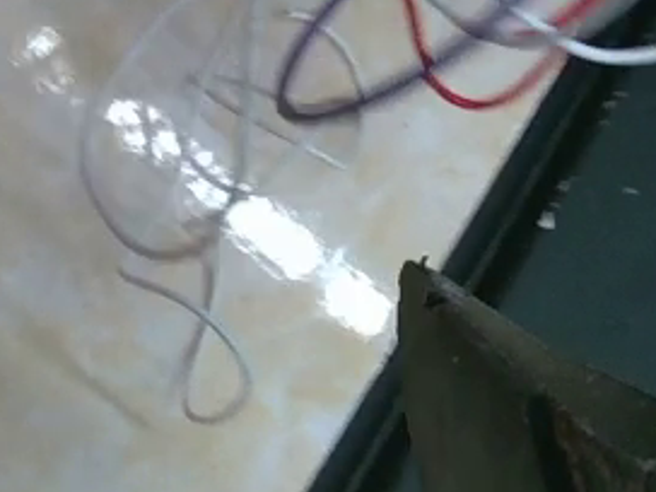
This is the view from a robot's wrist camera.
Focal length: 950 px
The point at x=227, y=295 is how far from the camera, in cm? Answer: About 24.7cm
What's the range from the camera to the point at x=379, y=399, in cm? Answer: About 26.5cm
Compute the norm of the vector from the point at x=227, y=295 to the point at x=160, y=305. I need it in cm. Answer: About 1.9cm
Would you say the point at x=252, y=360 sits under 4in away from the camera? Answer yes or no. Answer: No
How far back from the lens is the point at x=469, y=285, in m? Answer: About 0.282m
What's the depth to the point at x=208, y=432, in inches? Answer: About 9.5in
